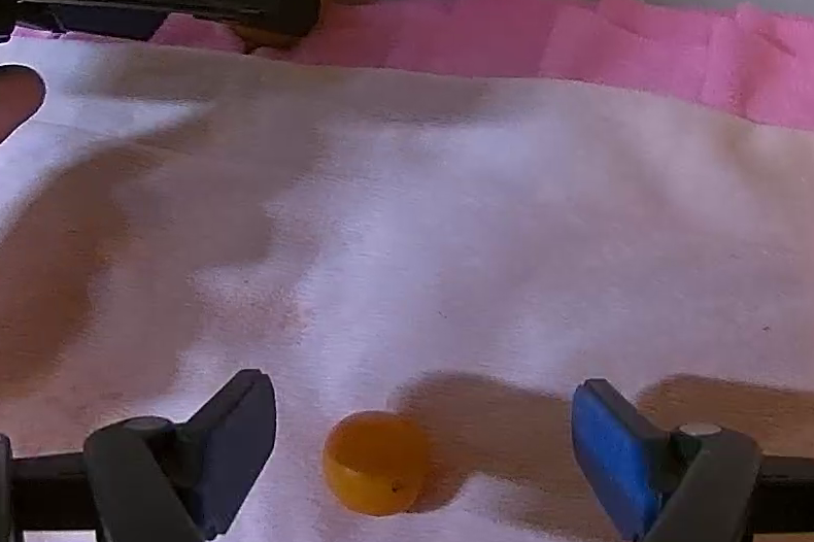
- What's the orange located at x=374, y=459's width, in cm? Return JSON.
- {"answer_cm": 2.4}
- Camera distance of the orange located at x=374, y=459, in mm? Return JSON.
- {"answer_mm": 168}
